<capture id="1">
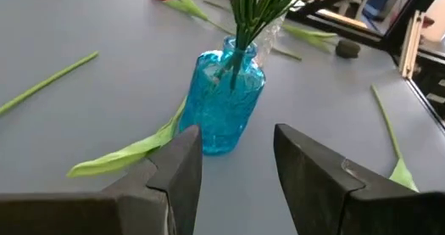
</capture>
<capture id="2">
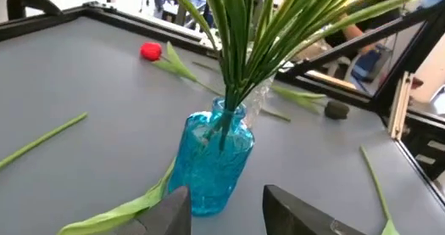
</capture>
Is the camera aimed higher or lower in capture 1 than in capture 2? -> lower
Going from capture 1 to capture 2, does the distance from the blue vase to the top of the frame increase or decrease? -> increase
